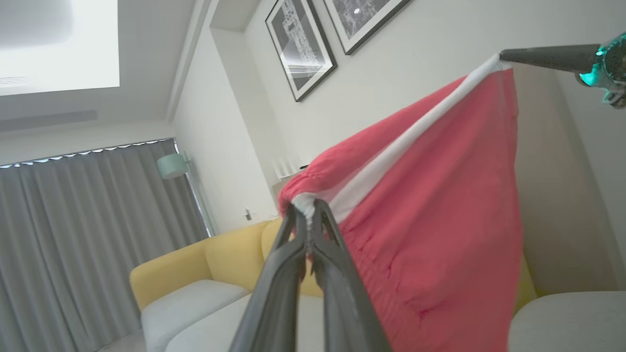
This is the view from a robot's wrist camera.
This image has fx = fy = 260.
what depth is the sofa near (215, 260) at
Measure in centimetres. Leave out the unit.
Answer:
213.7
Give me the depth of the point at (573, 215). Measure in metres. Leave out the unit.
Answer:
0.671
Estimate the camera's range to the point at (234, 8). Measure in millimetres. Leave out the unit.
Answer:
1859
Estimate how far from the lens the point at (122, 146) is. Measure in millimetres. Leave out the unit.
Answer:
3037
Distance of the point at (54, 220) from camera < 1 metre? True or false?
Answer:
false
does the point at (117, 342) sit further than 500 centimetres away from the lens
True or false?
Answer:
false
